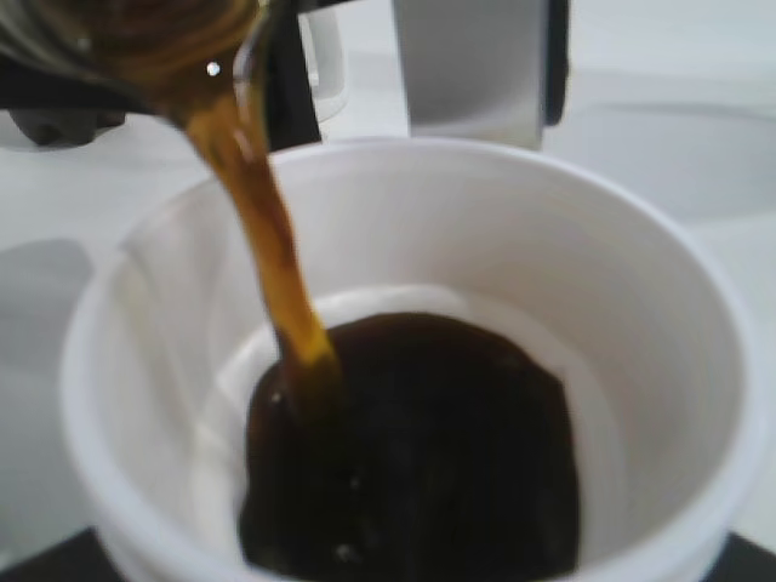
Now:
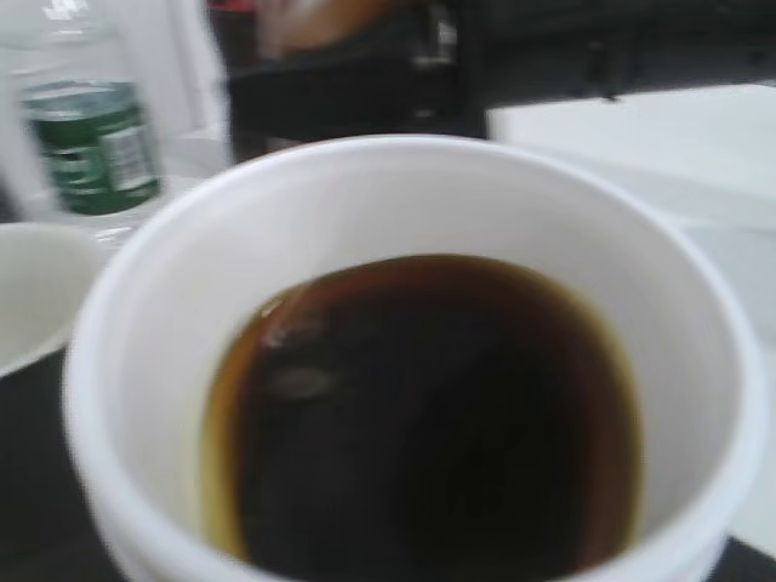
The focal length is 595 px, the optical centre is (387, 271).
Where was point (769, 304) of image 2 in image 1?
[639, 180]
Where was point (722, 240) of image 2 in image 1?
[582, 121]
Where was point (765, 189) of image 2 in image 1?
[619, 61]
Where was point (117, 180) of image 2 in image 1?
out of view
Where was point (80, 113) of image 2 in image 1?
out of view
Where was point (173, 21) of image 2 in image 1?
out of view
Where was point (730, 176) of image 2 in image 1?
[582, 54]
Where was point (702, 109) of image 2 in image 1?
out of view
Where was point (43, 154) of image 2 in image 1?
out of view
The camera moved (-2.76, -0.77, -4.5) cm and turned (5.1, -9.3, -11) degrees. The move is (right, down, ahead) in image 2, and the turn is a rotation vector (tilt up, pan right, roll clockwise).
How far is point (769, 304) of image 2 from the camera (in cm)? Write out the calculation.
Match in image 1: (639, 180)
Lens distortion: small
Without the rotation = (639, 180) rotated by (-5.1, 9.3, 11) degrees = (769, 291)
Shift in y = 291 − 304 = -13 px
Pixels from centre = 291 − 271 = 20 px
Depth = (focal length × move down − pixels from centre × move ahead) ÷ shift = (595 × (-0.77) − 20 × (-4.5)) ÷ (-13) = (-458.15 − (-90)) ÷ (-13) = -368.15 ÷ (-13) = 28.3 cm
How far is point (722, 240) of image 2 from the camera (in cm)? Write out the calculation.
Match in image 1: (582, 121)
Lens distortion: small
Without the rotation = (582, 121) rotated by (-5.1, 9.3, 11) degrees = (713, 219)
Shift in y = 219 − 240 = -21 px
Pixels from centre = 219 − 271 = -52 px
Depth = (focal length × move down − pixels from centre × move ahead) ÷ shift = (595 × (-0.77) − (-52) × (-4.5)) ÷ (-21) = (-458.15 − 234) ÷ (-21) = -692.15 ÷ (-21) = 33.0 cm
